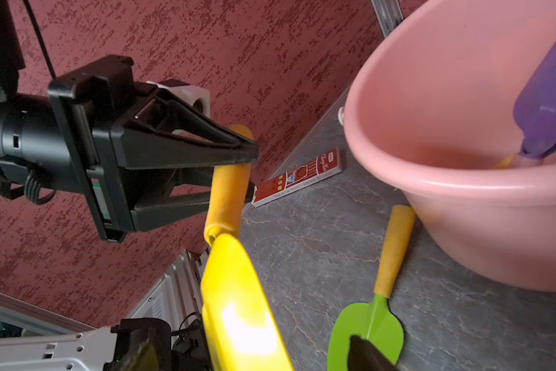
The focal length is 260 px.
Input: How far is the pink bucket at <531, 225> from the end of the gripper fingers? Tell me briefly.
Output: The distance from the fingertips to the pink bucket at <531, 225> is 7.0 inches.
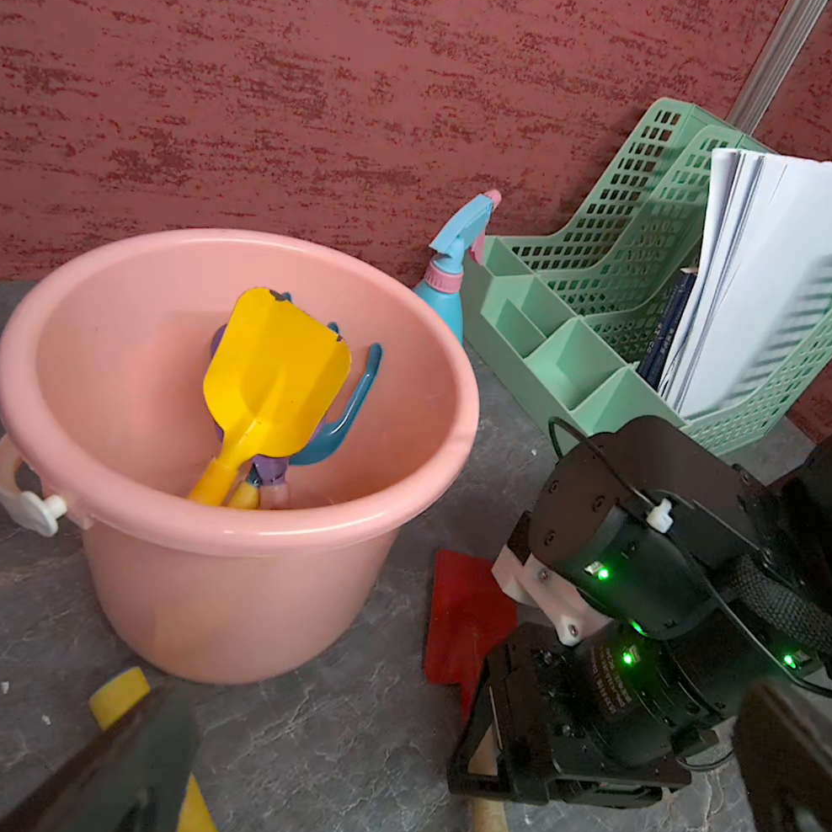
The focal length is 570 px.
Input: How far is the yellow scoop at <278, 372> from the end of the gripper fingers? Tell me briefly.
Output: The distance from the fingertips to the yellow scoop at <278, 372> is 10.5 inches.
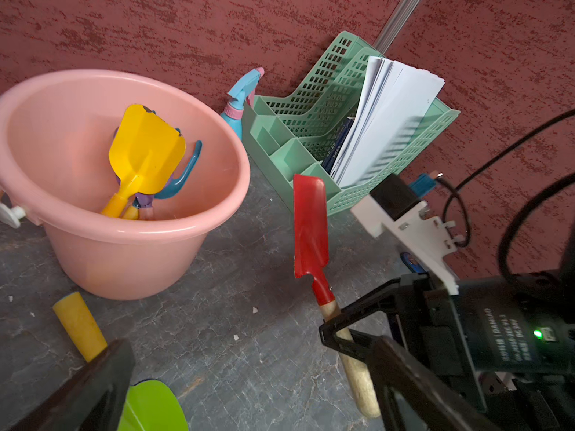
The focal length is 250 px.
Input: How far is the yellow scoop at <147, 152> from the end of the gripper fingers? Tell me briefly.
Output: The distance from the fingertips to the yellow scoop at <147, 152> is 9.8 inches.
